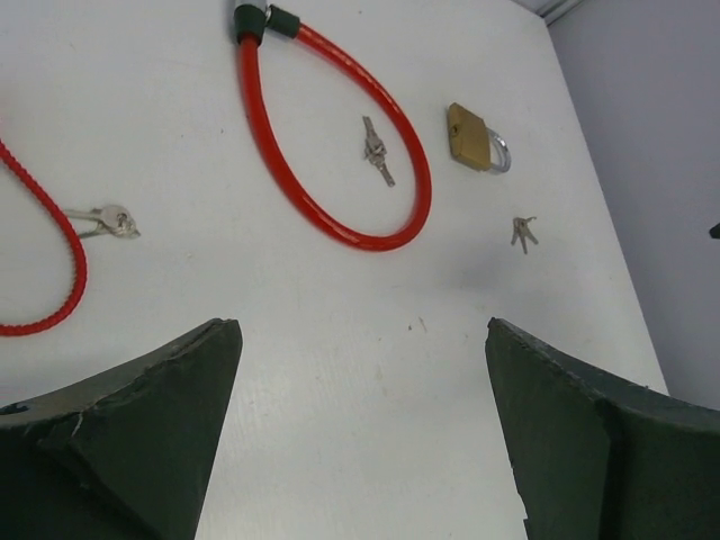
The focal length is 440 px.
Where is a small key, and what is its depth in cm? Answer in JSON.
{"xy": [521, 231], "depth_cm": 52.1}
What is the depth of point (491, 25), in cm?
62.4
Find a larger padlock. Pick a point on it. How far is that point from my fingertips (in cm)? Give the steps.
Where the fingertips would meet: pixel (360, 328), depth ≈ 14.9 cm
Larger padlock: pixel (470, 137), depth ≈ 47.9 cm
Forward = object depth − fingertip depth = 47.9 − 14.9 = 33.0 cm
Right of the fingertips ≈ 12.0 cm
Down from the fingertips ≈ -16.7 cm
Total distance = √(forward² + right² + down²) = √(33.0² + 12.0² + (-16.7)²) = 38.9 cm
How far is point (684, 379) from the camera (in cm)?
67.9
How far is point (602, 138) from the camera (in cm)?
74.2
